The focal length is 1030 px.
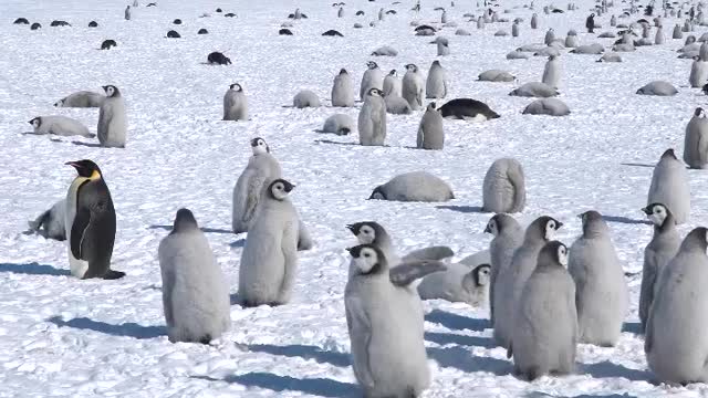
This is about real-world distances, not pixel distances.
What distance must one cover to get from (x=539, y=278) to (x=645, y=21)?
38.4m

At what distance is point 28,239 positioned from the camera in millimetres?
9328

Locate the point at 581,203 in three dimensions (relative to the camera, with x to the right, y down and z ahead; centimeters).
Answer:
(256, 6, 1155)

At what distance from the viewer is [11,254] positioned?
8781 millimetres

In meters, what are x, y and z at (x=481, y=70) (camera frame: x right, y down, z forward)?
(3.45, -3.48, 27.69)

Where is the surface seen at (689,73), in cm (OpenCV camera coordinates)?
(873, -327, 2670)

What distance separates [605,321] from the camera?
6.15 metres

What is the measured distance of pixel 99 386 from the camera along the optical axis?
5406 mm

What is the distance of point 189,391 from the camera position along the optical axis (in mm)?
5332

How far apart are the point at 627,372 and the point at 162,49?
26927 millimetres

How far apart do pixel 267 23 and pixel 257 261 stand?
36.0 metres

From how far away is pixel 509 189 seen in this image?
35.4 feet

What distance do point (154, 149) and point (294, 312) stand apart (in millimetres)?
8685

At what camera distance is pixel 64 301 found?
724cm

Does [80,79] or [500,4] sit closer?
[80,79]

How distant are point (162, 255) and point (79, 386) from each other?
3.50 feet

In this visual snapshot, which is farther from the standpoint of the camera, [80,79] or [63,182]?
[80,79]

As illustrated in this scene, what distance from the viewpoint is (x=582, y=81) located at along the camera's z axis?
25.0 meters

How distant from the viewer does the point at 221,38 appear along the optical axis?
35375mm

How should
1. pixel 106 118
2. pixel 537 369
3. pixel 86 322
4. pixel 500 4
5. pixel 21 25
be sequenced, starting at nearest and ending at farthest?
pixel 537 369 < pixel 86 322 < pixel 106 118 < pixel 21 25 < pixel 500 4

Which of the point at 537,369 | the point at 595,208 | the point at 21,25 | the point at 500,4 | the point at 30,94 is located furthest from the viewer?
the point at 500,4

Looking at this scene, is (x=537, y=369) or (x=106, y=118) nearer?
(x=537, y=369)

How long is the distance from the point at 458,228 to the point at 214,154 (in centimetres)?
575
